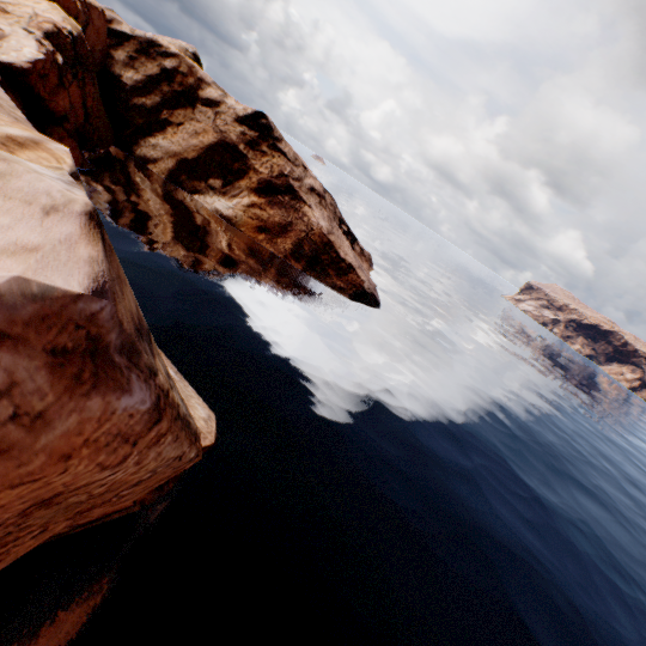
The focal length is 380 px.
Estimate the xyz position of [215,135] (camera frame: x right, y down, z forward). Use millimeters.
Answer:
(-10156, -17617, 35855)

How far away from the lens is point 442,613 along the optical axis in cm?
1306

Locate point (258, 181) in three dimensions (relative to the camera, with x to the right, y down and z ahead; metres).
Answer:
(-6.16, -13.45, 36.29)

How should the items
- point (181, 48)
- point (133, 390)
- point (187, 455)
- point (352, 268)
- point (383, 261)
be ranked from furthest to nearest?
point (383, 261) > point (181, 48) > point (352, 268) > point (187, 455) > point (133, 390)

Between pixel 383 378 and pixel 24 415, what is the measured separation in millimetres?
23789

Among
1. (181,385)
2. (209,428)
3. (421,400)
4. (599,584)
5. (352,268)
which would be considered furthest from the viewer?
(352,268)

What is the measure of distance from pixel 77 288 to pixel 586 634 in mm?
22826

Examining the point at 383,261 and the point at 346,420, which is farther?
the point at 383,261

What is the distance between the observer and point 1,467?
12.2 feet

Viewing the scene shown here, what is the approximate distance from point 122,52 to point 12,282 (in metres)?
43.9

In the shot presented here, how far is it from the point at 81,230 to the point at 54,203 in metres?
0.45

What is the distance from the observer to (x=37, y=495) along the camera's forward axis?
4.38 metres

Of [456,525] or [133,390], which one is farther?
[456,525]

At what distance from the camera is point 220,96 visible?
37011 mm

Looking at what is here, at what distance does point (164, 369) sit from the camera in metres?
6.57

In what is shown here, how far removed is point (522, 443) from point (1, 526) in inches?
1338

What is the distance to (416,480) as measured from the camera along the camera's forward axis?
1866cm

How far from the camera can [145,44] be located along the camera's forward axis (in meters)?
35.9

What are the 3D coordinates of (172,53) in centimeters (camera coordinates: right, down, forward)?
(-1436, -2565, 3615)

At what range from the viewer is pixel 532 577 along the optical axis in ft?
57.6

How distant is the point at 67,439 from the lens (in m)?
4.15

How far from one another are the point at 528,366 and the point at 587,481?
3073cm

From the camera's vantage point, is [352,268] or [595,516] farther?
[352,268]
